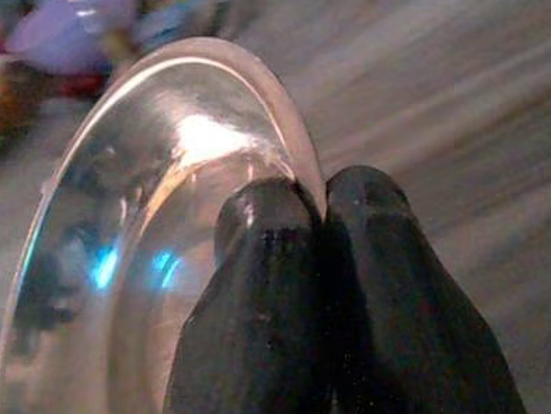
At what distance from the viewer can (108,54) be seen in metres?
0.435

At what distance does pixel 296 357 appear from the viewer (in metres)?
0.063

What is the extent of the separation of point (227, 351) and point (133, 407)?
11.8 centimetres

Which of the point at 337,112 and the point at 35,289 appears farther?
the point at 337,112

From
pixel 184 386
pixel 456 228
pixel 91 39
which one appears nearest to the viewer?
pixel 184 386

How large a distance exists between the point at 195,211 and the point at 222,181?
0.014 m

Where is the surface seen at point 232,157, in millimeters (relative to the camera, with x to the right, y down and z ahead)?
(-12, -13, 153)

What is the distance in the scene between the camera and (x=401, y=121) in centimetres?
21.2

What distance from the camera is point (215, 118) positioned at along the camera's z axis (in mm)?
152

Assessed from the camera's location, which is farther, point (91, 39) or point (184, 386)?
point (91, 39)

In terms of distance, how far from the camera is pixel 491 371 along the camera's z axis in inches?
2.50

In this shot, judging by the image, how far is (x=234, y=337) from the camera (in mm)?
63

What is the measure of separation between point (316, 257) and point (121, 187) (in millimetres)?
112

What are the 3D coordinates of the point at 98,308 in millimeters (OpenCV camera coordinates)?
(-55, 31, 178)

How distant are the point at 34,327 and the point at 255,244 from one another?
0.129 metres

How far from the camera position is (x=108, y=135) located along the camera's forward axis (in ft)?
0.549

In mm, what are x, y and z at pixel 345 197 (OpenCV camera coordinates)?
(11, -2, 87)

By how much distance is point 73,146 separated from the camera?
17.3 cm

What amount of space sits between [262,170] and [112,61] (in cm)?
33.1

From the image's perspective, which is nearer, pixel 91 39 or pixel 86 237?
pixel 86 237

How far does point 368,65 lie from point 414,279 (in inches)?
7.81

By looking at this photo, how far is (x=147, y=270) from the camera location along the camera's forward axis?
174 millimetres

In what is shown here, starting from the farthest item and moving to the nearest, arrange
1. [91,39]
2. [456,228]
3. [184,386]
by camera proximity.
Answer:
[91,39] > [456,228] > [184,386]
